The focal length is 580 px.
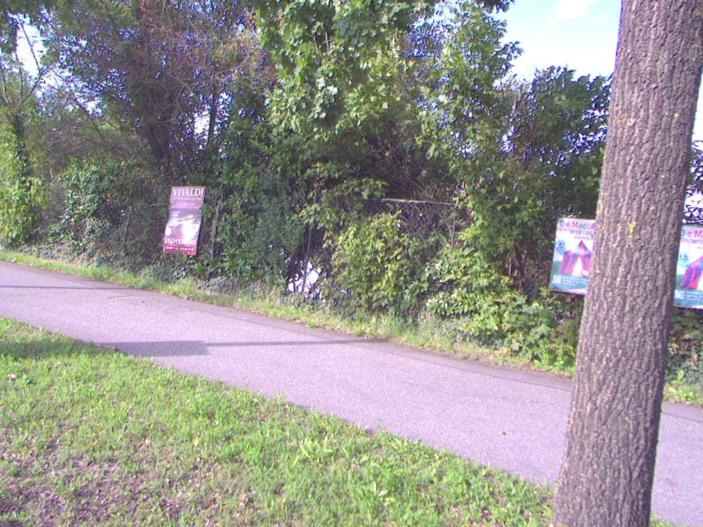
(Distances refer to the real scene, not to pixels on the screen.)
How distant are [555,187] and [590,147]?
0.62 meters

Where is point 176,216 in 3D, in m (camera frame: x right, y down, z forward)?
(-3.19, -0.83, 10.37)

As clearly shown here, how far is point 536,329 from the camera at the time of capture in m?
7.02

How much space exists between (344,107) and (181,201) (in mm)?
6371

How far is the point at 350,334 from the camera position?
776 cm

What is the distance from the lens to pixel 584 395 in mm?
5927

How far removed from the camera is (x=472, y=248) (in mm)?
7565

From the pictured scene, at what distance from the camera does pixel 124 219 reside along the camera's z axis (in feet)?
39.6

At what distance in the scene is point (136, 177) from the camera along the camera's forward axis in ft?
36.9

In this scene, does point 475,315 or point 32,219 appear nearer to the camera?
point 475,315

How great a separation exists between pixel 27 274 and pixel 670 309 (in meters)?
11.0

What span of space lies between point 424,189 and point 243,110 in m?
3.34

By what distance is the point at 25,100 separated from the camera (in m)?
12.5

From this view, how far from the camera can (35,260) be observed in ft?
39.0

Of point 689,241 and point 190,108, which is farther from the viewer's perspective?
point 190,108

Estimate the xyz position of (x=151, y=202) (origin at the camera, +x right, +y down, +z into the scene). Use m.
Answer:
(-3.86, -1.14, 11.03)

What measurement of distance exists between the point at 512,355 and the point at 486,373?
0.84 metres

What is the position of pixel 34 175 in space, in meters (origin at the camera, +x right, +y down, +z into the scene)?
(-7.30, -1.95, 13.03)

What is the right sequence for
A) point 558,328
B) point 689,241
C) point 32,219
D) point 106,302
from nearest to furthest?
1. point 689,241
2. point 558,328
3. point 106,302
4. point 32,219

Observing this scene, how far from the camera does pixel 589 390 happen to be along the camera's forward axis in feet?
20.1

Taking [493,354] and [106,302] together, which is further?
[106,302]

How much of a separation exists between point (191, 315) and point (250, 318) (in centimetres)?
82

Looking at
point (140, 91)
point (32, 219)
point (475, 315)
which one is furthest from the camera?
point (32, 219)
